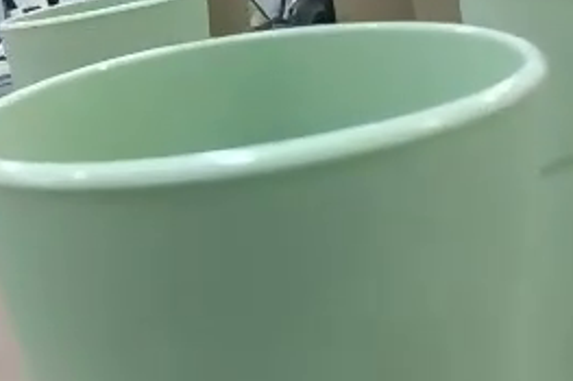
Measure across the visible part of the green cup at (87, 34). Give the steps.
True span ≈ 8.0 cm
Edge pixels: (8, 54), (205, 5)
Span in the image = √((205 − 8)² + (54 − 5)²) = 203 px
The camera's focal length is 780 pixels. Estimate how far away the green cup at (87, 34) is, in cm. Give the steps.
Distance = focal length × true span / span in the image = 780 × 8.0 / 203 = 30.7 cm
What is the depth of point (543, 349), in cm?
22.2
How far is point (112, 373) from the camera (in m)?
0.08
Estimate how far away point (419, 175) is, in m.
0.07
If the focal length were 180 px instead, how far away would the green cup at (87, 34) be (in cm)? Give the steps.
Distance = focal length × true span / span in the image = 180 × 8.0 / 203 = 7.1 cm
